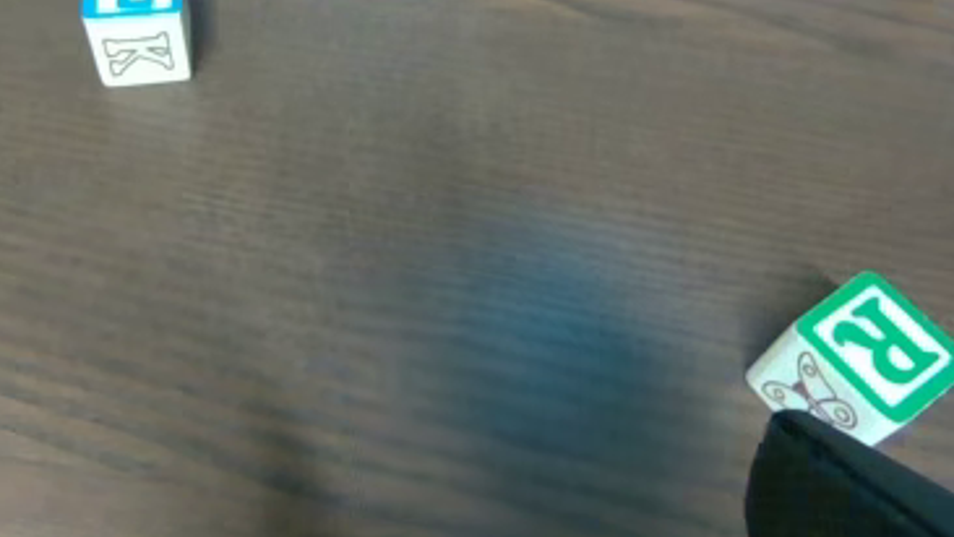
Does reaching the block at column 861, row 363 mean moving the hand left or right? right
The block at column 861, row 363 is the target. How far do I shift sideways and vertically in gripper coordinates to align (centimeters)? right 11.5 cm and down 5.4 cm
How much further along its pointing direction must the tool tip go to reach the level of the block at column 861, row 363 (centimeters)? 8.0 cm
